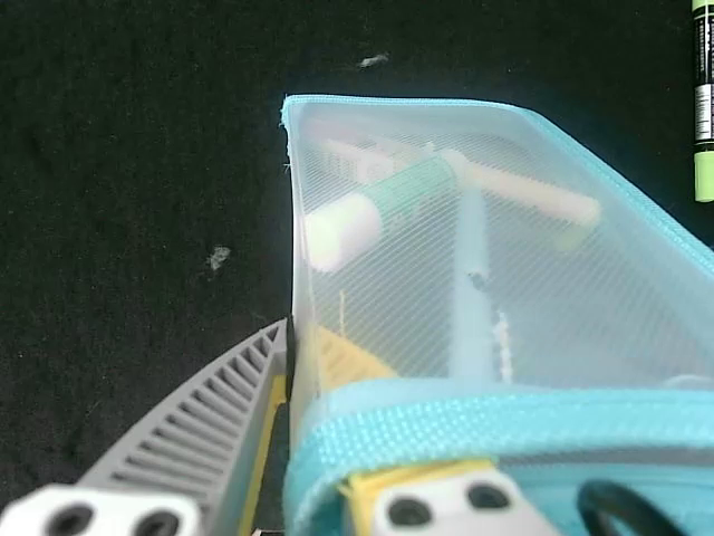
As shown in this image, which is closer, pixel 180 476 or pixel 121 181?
pixel 180 476

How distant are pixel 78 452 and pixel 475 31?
0.303 m

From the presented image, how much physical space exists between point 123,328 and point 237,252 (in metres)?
0.071

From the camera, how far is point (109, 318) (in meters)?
0.264

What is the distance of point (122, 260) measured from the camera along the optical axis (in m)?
0.265

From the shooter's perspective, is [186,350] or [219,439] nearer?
[219,439]

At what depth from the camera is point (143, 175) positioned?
0.882 ft

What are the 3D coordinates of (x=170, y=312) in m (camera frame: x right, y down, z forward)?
(-0.097, 0.022, 0.262)

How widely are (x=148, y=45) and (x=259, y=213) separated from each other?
0.365ft

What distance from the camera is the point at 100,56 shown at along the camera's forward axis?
0.274m

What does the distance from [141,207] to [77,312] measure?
0.064m

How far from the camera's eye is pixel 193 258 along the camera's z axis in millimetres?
263

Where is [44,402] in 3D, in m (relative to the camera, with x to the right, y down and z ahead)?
(-0.162, 0.069, 0.262)

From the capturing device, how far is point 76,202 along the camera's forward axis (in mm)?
268

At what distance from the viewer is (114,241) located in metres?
0.266

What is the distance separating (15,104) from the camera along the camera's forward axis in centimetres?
27.3

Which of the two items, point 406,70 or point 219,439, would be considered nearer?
point 219,439
